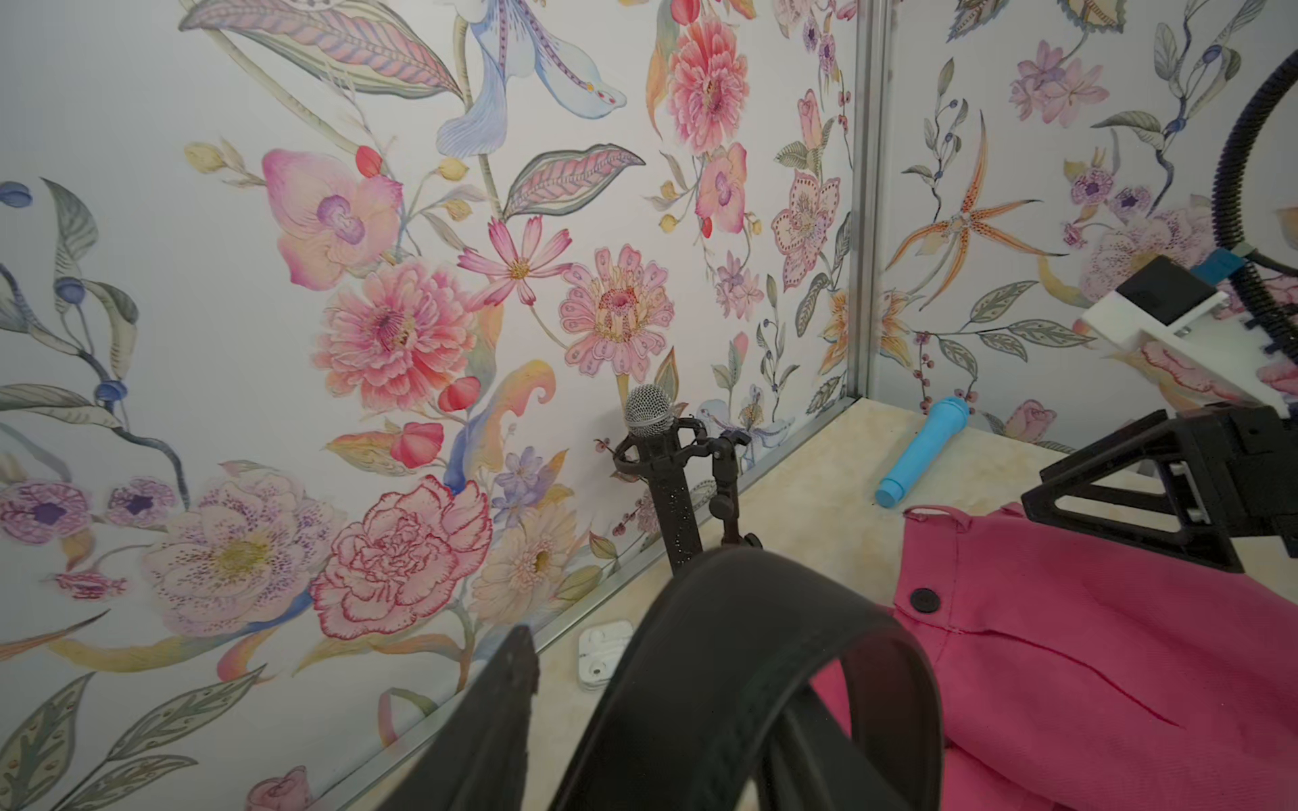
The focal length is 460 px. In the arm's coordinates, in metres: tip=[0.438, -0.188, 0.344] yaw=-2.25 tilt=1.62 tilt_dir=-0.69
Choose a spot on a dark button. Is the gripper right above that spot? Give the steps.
Dark button: pixel (926, 601)
Going straight down, the gripper lands at: (644, 659)
Error right in the image ≈ 0.192 m
Error up in the image ≈ 0.206 m
Image right, in the arm's axes = (cos(yaw), sin(yaw)) = (cos(-2.25), sin(-2.25)) = (-0.628, -0.778)
Image up, in the arm's axes = (-sin(yaw), cos(yaw)) = (0.778, -0.628)
Move = error right × image right + error up × image up = 0.192 × (-0.628, -0.778) + 0.206 × (0.778, -0.628) = (0.040, -0.279) m
Target = tip + move = (0.438, -0.188) + (0.040, -0.279) = (0.478, -0.467) m
Distance to move = √(0.040² + (-0.279)²) = 0.282 m
Lined up (within 0.02 m)? 0.282 ≥ 0.02, so no
